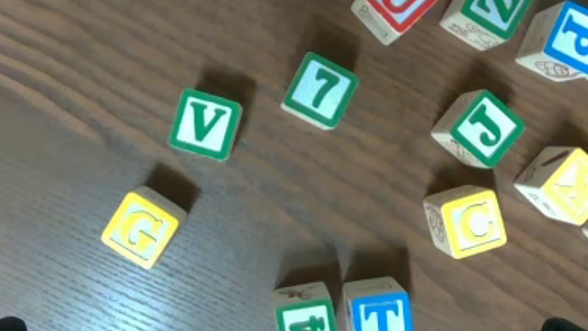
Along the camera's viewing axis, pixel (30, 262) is 11.1in out.
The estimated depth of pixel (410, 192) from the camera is 11.5in.
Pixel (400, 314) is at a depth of 10.4in.
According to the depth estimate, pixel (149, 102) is 11.1in from the camera.
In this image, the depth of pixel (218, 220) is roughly 11.3in.
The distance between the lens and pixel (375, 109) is 11.4in.
